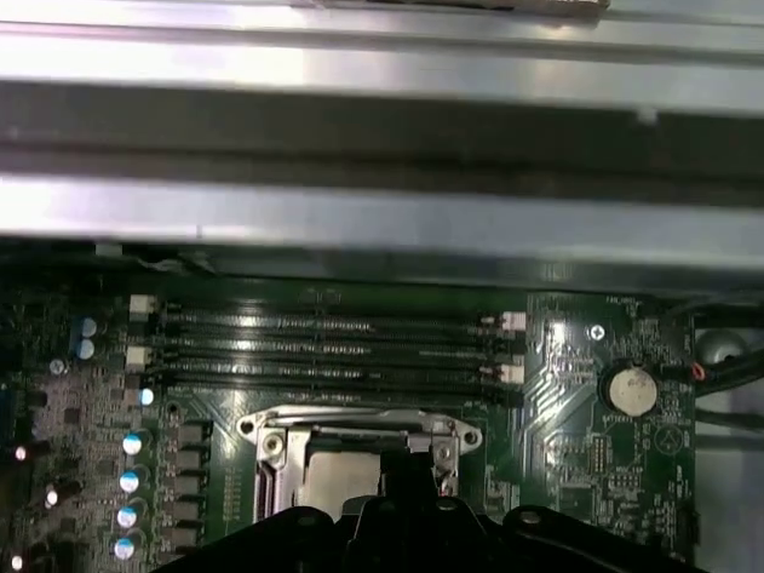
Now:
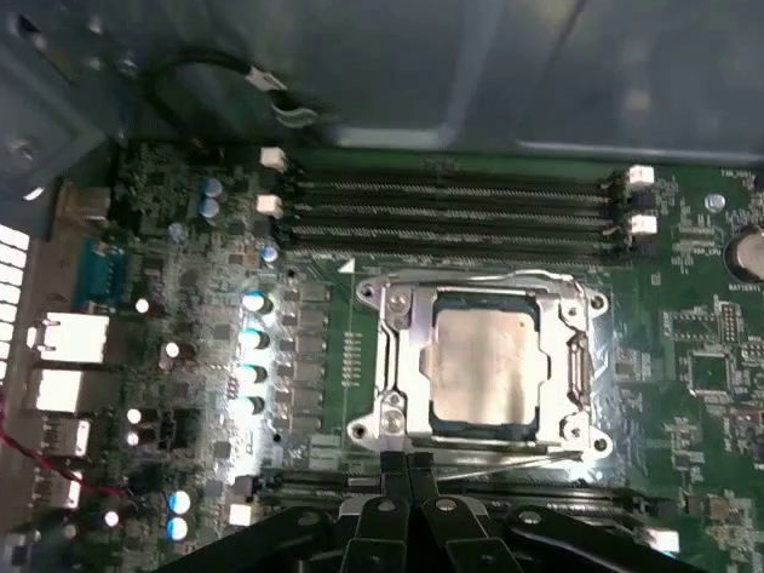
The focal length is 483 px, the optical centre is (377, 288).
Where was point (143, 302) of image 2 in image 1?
[22, 450]
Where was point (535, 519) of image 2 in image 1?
on the gripper
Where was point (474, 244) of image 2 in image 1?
[352, 378]
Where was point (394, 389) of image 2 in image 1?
hidden
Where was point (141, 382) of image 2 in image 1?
[29, 517]
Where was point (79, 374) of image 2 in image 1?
out of view
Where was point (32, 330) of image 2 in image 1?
out of view
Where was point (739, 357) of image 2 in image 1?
[605, 488]
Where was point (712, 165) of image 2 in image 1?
[597, 292]
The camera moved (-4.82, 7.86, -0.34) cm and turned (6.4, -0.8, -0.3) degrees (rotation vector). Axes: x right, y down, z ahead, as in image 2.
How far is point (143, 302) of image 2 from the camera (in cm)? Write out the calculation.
In image 1: (22, 450)
Lens distortion: small
With the camera's turn undone = (22, 450) rotated by (-6.4, 0.8, 0.3) degrees = (16, 509)
Disparity in y = 509 - 302 = 207 px
Pixels from centre = 509 - 288 = 221 px
Depth = (focal length * move down - pixels from centre * move ahead) / disparity = (483 * 7.86 - 221 * (-0.34)) / 207 = (3796.38 - (-75.14)) / 207 = 3871.52 / 207 = 18.7 cm
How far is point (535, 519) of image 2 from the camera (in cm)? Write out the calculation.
In image 1: it moves with the camera, so can't triangulate
Depth ~ 10.4 cm
